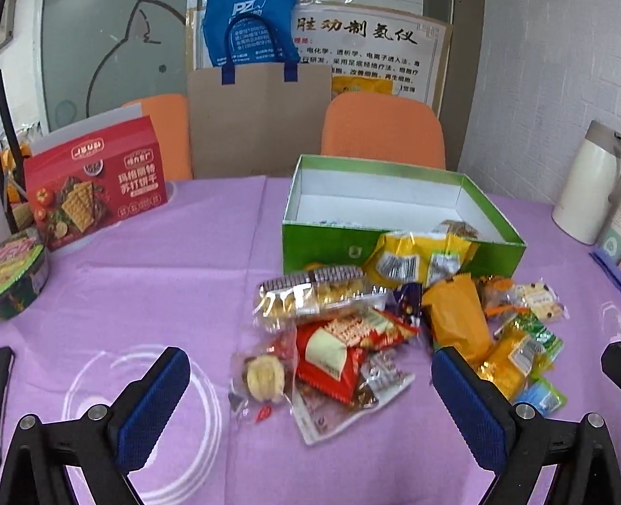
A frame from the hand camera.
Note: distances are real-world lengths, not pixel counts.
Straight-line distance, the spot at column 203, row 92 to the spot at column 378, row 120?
0.500 metres
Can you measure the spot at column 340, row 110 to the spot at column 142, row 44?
0.881 metres
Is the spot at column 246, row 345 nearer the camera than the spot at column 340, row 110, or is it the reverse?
the spot at column 246, row 345
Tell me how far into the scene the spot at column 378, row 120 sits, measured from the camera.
0.725 metres
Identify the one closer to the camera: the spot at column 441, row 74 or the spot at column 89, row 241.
the spot at column 89, row 241
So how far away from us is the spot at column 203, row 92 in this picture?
0.721 metres
